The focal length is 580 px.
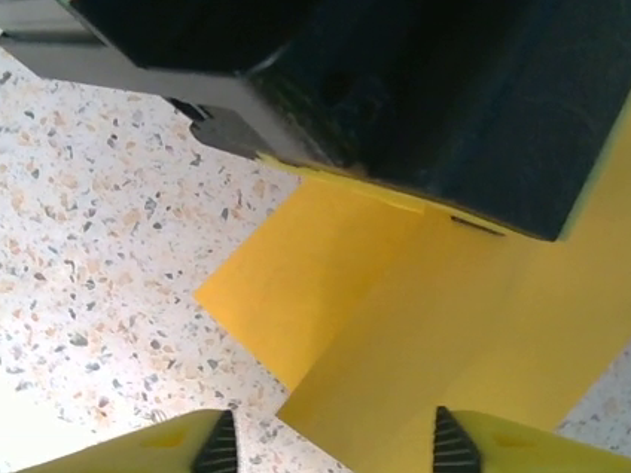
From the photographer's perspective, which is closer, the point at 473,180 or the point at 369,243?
the point at 473,180

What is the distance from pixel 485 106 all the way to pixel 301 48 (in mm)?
25

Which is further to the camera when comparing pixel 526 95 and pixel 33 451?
pixel 33 451

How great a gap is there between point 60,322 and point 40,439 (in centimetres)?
3.2

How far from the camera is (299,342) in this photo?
163 millimetres

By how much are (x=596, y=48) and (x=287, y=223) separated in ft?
0.33

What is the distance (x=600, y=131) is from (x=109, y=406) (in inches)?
5.43

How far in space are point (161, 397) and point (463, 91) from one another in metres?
0.12

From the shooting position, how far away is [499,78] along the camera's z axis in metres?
0.07

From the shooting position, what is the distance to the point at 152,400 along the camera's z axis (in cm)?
16.0

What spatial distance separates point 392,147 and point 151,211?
0.349 ft

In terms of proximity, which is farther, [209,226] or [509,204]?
[209,226]

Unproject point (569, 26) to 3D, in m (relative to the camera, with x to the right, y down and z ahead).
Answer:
(0.034, -0.028, 0.076)

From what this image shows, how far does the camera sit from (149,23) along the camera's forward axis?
0.07 meters

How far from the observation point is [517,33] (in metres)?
0.07

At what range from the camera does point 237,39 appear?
62mm

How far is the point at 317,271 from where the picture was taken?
16.5 cm

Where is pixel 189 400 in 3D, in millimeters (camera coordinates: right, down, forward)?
(-34, 45, 161)

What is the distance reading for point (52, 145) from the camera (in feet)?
0.54

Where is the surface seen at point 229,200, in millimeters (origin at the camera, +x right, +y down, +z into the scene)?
(-24, -10, 166)

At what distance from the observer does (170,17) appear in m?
0.07
